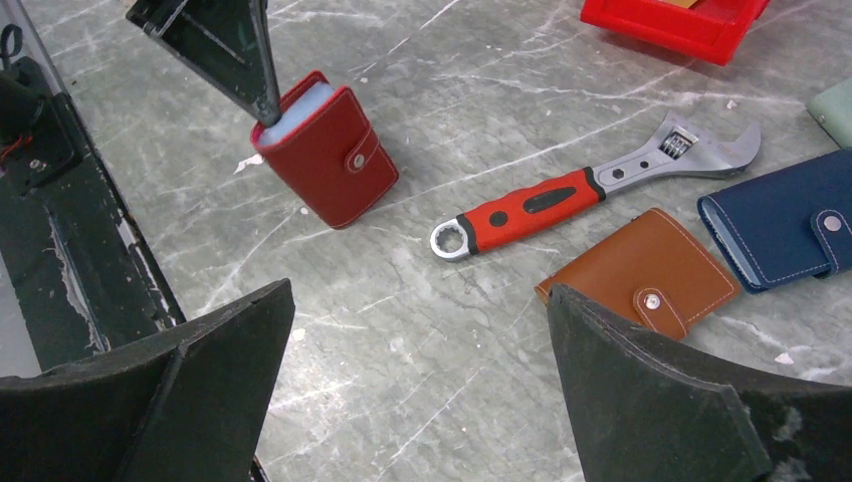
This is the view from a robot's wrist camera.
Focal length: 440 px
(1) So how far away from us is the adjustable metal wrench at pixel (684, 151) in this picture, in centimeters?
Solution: 32.2 cm.
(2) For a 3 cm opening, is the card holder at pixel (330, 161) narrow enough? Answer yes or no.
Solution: No.
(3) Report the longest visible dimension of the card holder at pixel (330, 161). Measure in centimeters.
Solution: 10.6 cm.
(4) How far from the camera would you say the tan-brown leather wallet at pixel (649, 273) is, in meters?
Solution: 0.287 m.
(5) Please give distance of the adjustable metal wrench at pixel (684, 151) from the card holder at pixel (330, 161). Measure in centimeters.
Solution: 26.1 cm.
